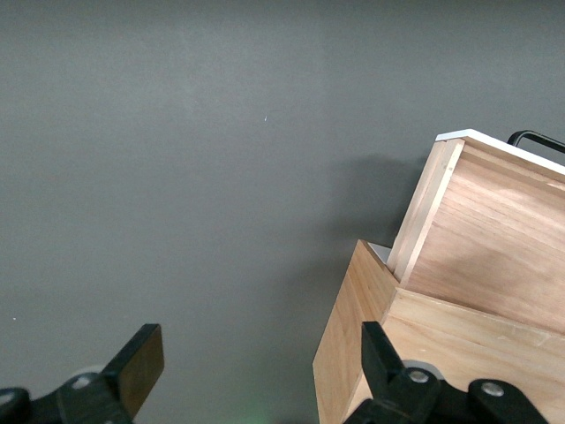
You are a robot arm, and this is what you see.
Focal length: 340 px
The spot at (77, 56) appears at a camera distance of 0.525 m.
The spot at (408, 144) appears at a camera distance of 0.555 m.
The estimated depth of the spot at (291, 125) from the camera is 0.548 m.
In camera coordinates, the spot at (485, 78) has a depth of 0.532 m.
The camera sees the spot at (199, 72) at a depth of 0.531 m.
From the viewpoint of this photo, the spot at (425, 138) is 0.552 m away.
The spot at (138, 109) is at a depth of 0.543 m.
